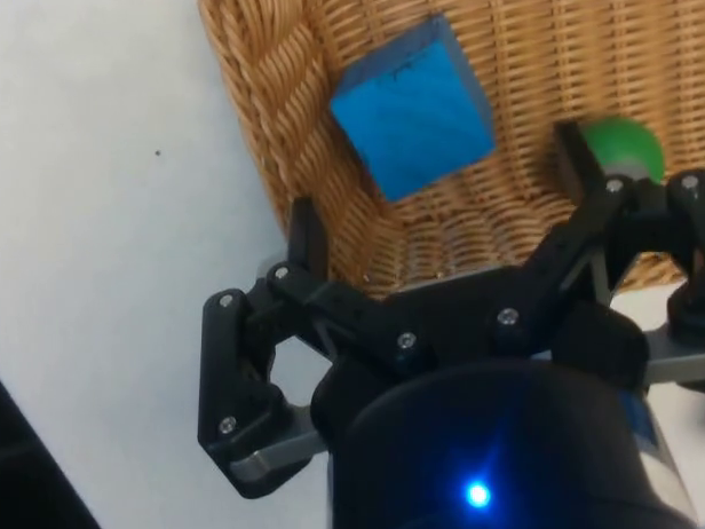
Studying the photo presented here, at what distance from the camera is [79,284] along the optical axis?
1.358ft

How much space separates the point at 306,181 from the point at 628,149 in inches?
5.39

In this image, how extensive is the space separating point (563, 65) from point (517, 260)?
3.47 inches

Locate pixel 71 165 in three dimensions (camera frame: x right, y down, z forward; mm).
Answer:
(-148, -52, 371)

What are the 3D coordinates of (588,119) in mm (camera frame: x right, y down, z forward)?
(107, -66, 320)

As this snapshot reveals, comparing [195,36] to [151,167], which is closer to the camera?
[195,36]

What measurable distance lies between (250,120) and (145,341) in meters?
0.21

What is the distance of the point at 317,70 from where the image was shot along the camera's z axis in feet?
1.02

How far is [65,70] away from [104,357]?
7.28 inches

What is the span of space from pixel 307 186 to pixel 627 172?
13.5 cm

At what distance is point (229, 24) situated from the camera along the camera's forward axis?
253 mm

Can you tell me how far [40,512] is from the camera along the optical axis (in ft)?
5.53

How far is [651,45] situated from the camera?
0.30 m

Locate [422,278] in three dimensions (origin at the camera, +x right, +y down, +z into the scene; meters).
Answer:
(0.034, 0.007, 0.335)

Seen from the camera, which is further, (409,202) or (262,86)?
(409,202)

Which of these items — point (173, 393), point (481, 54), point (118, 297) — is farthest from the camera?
point (173, 393)

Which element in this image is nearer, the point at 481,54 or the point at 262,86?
the point at 262,86

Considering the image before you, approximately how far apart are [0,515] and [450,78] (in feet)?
5.91

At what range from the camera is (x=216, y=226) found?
0.38m

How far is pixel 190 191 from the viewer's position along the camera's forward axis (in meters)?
0.37

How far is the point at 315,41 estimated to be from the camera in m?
0.31

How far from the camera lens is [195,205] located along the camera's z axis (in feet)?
1.24

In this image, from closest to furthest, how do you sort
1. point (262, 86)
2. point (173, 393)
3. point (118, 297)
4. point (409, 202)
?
point (262, 86) < point (409, 202) < point (118, 297) < point (173, 393)
